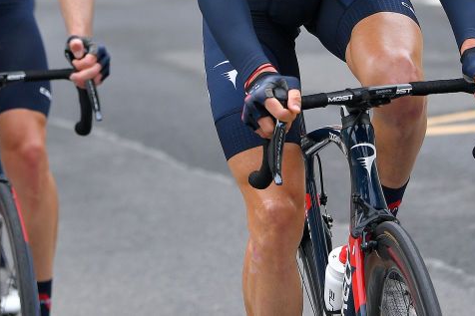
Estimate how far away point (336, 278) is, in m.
9.227
